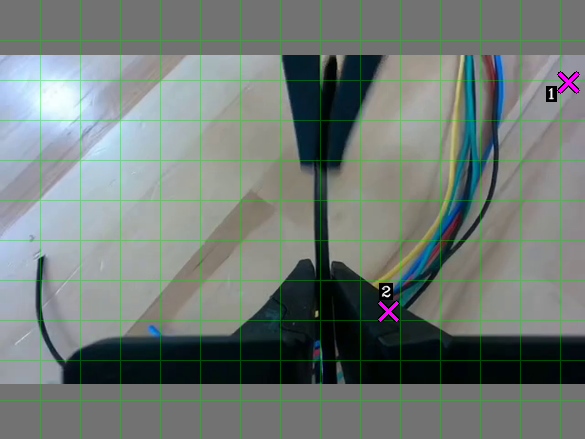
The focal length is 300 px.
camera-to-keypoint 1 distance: 7.5 inches
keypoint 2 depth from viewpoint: 2.7 inches
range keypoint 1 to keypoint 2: 9.0 inches
